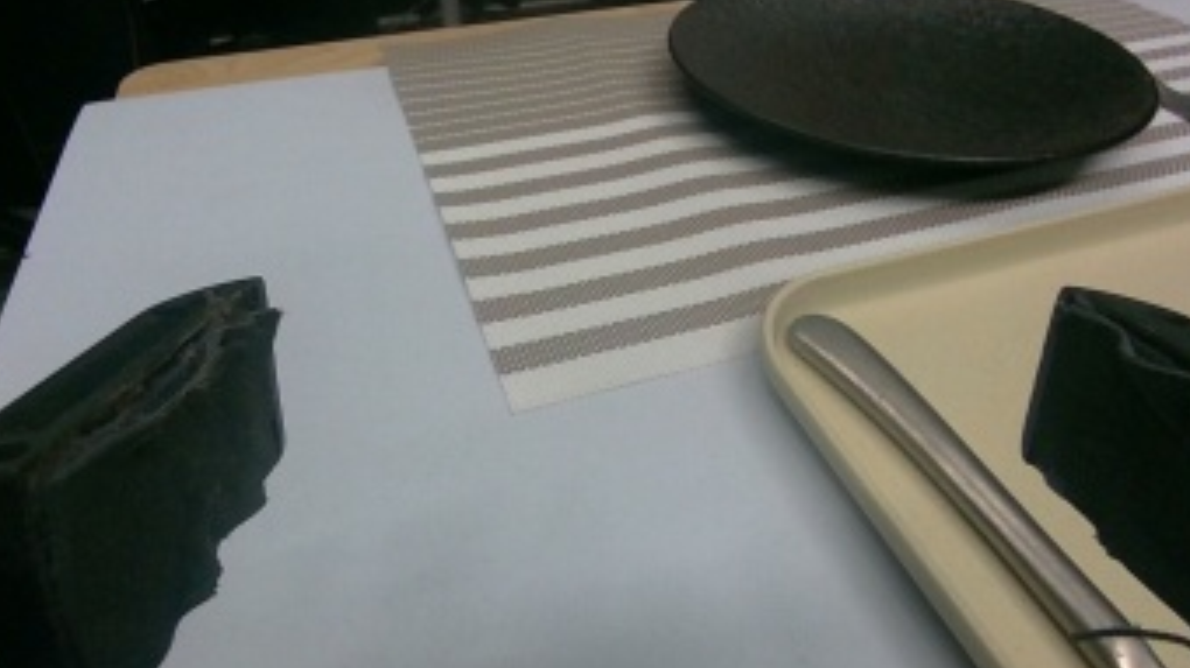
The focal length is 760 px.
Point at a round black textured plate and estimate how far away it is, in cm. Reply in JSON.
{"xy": [897, 68], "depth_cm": 36.5}
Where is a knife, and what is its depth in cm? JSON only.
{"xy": [824, 344], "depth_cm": 21.5}
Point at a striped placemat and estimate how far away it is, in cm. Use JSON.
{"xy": [635, 218], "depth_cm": 27.9}
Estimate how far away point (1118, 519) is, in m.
0.077
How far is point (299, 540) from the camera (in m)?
0.177
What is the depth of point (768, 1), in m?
0.408
